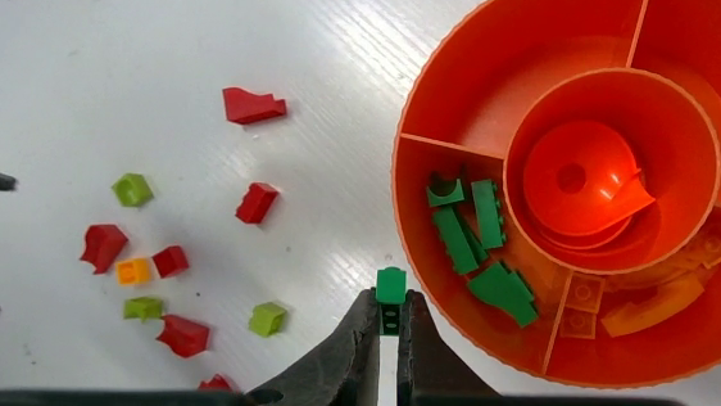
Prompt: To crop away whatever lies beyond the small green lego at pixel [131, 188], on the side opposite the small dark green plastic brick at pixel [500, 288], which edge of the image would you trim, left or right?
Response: left

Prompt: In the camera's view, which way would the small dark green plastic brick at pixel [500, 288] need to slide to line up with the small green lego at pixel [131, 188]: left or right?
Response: left

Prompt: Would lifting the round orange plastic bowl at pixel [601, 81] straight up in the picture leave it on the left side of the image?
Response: no

